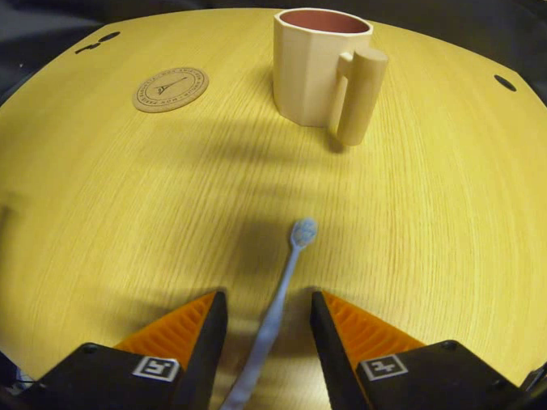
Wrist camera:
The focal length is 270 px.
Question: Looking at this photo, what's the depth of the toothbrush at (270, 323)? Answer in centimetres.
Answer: 13.3

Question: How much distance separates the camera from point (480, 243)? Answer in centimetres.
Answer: 15.4

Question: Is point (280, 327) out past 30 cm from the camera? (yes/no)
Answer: no

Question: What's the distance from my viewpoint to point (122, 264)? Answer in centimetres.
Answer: 15.1

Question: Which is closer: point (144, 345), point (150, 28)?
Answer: point (144, 345)

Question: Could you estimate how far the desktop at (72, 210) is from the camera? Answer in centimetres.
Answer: 17.0

